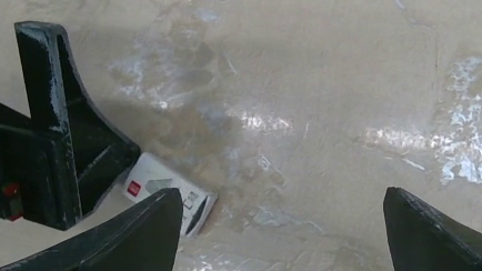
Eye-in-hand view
**how far till the fingertips are even with the tiny white cardboard staple box at pixel [149, 177]
[inches] Tell me briefly.**
Approximately 3.2 in.

**So is the tiny white cardboard staple box at pixel [149, 177] left of the fingers, or right of them? Tell me briefly.**
Looks like left.

